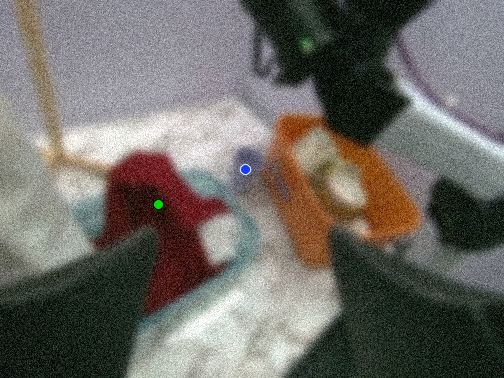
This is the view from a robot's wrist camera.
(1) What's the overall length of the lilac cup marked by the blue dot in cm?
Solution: 11.9 centimeters
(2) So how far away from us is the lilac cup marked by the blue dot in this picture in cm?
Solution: 70.9 centimeters
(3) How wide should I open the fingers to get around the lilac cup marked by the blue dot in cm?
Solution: 7.3 centimeters
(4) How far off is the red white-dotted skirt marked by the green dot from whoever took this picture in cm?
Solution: 48.7 centimeters
